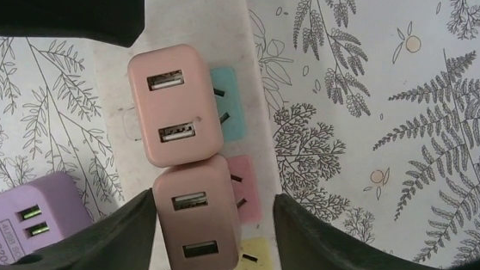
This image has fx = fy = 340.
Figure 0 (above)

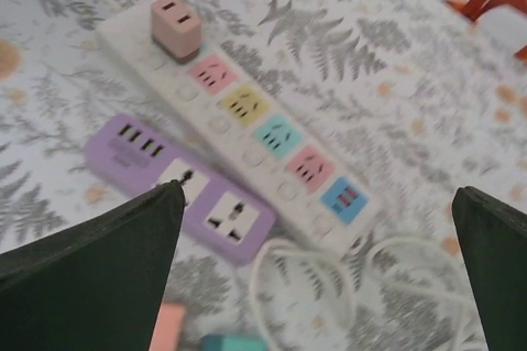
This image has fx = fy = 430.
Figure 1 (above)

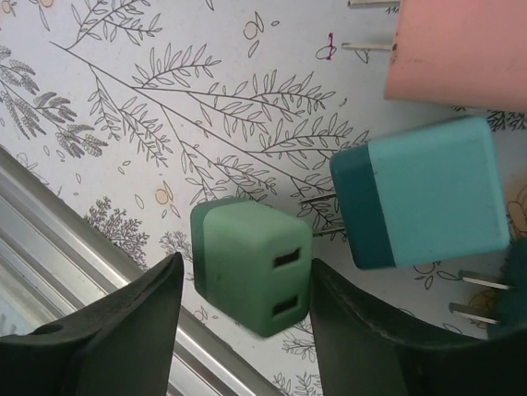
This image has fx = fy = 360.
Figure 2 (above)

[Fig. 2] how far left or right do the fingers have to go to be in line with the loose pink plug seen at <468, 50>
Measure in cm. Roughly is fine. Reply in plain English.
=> Roughly 6cm right for the loose pink plug seen at <468, 50>.
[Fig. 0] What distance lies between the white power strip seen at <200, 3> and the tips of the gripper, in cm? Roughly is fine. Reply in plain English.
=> Estimated at 9cm.
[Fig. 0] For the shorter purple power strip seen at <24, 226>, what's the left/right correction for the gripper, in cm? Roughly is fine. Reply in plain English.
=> 10cm left, roughly.
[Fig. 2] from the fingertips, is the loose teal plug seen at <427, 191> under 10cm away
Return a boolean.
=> true
